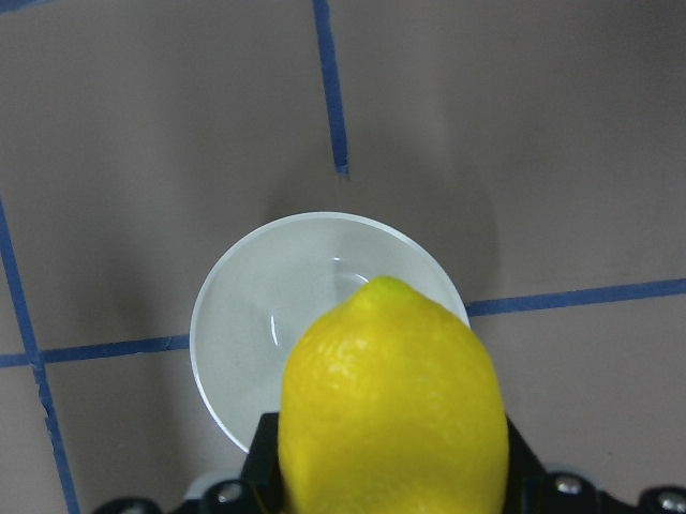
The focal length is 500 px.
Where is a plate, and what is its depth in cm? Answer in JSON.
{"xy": [296, 267], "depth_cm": 32.5}
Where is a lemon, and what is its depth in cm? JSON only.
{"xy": [393, 422], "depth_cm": 10.8}
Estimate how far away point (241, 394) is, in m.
0.299
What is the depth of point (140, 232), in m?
0.340
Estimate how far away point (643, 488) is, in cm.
33.5
